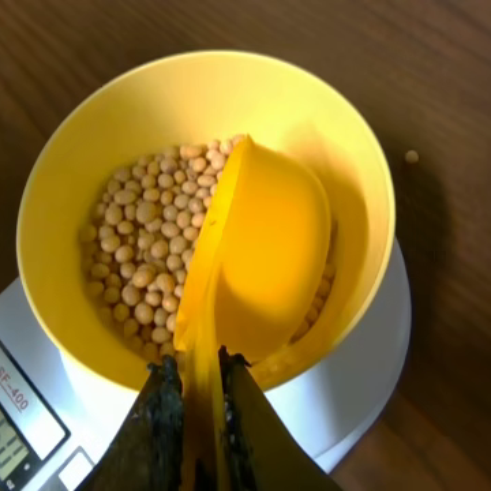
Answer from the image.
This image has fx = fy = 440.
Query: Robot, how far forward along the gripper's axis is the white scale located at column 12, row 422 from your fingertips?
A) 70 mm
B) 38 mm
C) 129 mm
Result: A) 70 mm
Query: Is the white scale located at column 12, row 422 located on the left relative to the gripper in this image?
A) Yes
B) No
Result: A) Yes
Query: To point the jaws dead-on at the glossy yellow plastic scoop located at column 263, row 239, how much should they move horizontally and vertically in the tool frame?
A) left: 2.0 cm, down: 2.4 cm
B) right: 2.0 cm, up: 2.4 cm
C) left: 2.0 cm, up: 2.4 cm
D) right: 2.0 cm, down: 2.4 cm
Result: B) right: 2.0 cm, up: 2.4 cm
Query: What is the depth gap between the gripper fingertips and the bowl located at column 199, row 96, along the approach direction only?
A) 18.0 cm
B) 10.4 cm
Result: B) 10.4 cm
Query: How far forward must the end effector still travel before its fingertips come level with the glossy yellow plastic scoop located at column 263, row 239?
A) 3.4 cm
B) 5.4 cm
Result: A) 3.4 cm
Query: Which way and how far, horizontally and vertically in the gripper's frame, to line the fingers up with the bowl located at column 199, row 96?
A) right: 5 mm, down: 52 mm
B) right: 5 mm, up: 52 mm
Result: B) right: 5 mm, up: 52 mm
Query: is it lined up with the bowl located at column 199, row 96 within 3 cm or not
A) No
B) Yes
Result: A) No
